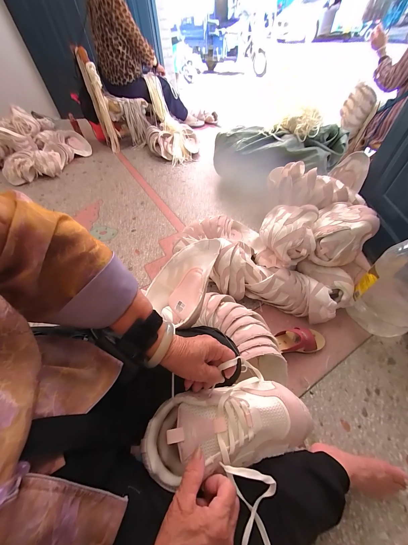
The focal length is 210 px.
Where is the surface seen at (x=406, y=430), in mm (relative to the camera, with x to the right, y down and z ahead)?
(562, 437, 569)

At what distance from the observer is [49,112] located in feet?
6.64

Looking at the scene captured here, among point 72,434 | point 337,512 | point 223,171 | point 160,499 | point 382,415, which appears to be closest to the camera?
point 72,434

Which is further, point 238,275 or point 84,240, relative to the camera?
point 238,275

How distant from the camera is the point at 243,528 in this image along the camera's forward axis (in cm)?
26.3

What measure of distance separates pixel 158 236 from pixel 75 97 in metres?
1.75

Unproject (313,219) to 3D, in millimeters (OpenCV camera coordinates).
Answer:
(395, -191, 740)

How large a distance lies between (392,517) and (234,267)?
0.72m

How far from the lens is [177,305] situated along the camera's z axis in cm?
48.8

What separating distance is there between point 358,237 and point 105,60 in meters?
1.90

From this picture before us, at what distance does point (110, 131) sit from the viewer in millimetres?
1645

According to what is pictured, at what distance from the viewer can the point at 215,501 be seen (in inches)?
9.10

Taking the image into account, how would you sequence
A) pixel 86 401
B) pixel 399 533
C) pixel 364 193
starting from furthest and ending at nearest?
pixel 364 193
pixel 399 533
pixel 86 401

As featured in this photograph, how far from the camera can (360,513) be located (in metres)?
0.48

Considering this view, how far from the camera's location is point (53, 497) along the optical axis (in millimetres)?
186

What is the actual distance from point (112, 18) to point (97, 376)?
6.404 ft

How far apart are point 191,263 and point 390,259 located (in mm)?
620

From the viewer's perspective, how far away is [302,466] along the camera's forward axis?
41.8cm

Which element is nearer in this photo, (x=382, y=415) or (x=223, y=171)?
(x=382, y=415)

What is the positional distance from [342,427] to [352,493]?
13.2cm

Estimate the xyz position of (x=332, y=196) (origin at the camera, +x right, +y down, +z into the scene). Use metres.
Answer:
(0.522, -0.311, 0.837)

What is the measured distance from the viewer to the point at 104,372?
10.68 inches
